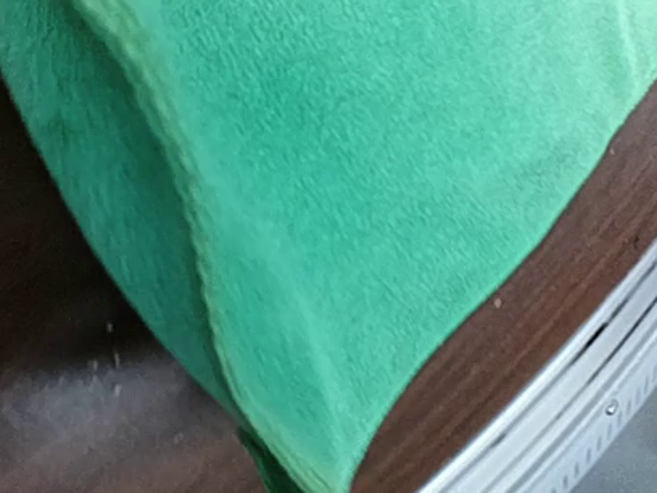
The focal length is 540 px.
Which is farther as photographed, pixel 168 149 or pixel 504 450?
pixel 504 450

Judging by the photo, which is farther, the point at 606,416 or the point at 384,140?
the point at 606,416

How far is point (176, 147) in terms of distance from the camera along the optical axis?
0.313 ft

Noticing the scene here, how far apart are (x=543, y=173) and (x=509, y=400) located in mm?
99

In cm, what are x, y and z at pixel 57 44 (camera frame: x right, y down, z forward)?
(-4.8, -3.6, 8.4)

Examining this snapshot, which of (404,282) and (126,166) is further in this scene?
(404,282)

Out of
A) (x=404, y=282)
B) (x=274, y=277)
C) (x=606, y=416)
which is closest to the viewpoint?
(x=274, y=277)

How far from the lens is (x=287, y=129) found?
0.397ft

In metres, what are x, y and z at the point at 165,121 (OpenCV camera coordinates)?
(-0.029, -0.023, 0.093)

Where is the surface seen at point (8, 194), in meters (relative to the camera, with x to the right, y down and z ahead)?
(-0.063, -0.011, 0.095)

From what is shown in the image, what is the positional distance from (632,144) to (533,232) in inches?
3.15

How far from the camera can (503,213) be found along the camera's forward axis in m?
0.17

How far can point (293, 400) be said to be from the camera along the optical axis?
0.410 feet

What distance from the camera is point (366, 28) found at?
124mm

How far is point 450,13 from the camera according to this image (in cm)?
13.6

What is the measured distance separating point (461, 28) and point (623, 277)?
170 millimetres

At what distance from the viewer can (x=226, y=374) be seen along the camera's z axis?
110 millimetres

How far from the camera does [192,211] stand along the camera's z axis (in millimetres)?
101

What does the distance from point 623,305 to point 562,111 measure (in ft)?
0.43

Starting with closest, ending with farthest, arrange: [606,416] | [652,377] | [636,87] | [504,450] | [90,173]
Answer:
[90,173] → [636,87] → [504,450] → [606,416] → [652,377]

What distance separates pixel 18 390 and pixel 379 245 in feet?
0.32

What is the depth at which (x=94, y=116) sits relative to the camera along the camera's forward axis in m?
0.09

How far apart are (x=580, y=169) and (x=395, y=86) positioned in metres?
0.10
